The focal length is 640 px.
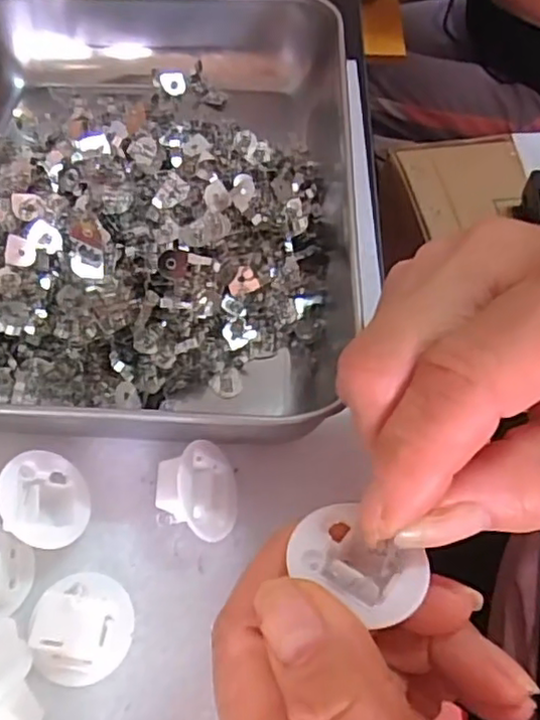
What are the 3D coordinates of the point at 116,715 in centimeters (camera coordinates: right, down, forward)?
(-4.7, 10.6, 19.6)

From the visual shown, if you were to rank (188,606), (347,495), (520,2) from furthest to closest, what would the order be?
(520,2) → (347,495) → (188,606)

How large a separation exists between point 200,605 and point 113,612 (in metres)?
0.028

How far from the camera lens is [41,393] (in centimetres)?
24.5

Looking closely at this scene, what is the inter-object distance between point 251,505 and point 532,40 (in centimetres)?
94.3

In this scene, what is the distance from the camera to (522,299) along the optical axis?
143 millimetres

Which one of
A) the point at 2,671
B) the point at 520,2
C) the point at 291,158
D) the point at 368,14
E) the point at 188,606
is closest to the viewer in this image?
the point at 2,671

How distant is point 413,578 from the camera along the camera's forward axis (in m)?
0.154

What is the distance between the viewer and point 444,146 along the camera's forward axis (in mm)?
766

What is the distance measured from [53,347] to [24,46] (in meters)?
0.195

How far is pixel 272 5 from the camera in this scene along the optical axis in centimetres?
33.3

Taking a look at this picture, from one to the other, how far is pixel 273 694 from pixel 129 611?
8.3cm

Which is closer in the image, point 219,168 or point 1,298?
point 1,298

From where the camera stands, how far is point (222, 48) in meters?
0.350

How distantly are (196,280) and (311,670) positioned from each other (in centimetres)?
15.8

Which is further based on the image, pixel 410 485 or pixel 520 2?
pixel 520 2

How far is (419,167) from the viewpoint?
0.738m

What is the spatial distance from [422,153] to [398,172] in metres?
0.040

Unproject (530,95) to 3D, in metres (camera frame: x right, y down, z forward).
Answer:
(0.364, -0.377, 0.915)

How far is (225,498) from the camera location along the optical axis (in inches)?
8.96

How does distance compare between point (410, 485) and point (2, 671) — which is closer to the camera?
point (410, 485)

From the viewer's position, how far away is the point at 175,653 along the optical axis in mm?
205

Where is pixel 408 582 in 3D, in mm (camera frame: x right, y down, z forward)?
(31, 51, 153)
